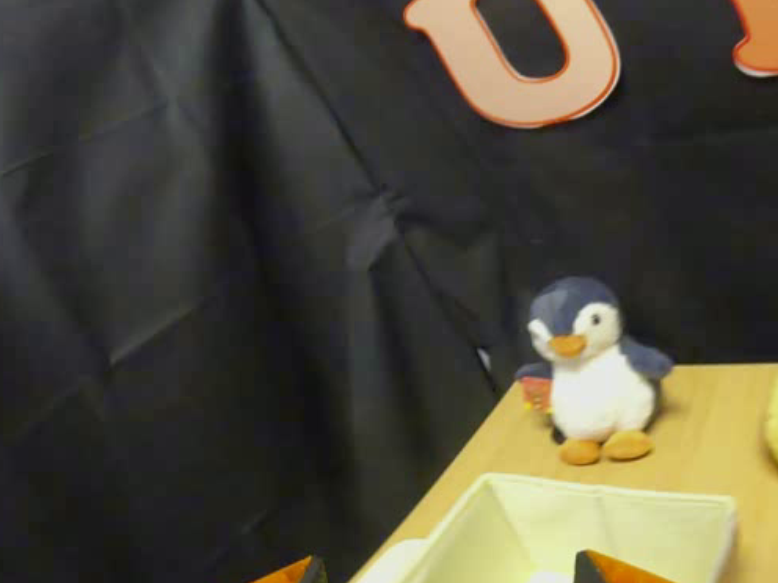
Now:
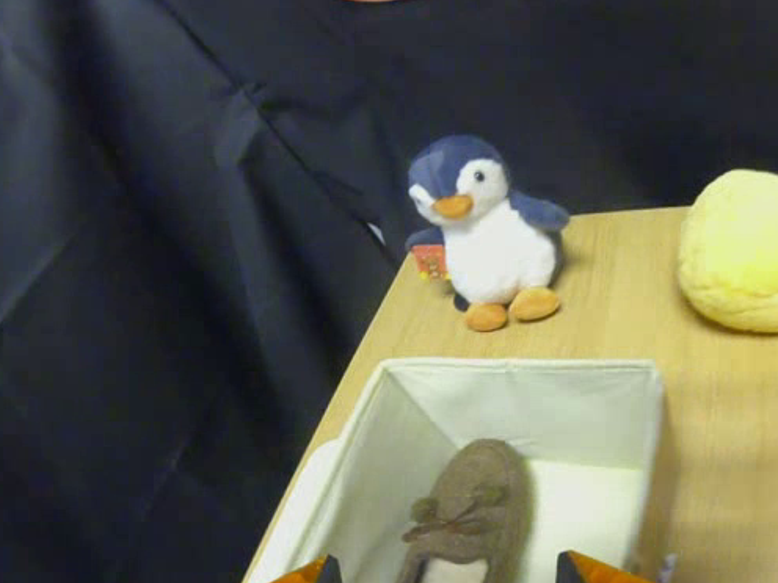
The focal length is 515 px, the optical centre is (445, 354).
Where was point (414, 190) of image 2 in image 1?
[534, 325]
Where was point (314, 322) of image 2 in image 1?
[410, 431]
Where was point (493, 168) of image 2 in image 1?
[609, 313]
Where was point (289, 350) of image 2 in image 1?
[381, 452]
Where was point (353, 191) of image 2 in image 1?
[470, 315]
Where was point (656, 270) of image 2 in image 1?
[746, 421]
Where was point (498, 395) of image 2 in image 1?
[584, 516]
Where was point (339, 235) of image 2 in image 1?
[449, 356]
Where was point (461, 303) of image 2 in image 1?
[558, 436]
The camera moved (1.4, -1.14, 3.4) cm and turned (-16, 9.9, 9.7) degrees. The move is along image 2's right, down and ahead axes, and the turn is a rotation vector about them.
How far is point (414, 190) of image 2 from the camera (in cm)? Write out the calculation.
Match in image 1: (534, 325)
Lens distortion: too large to triangulate
Depth by eye ≈ 47.0 cm
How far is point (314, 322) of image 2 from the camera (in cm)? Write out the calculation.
Match in image 1: (410, 431)
Lens distortion: too large to triangulate
Depth by eye ≈ 94.0 cm
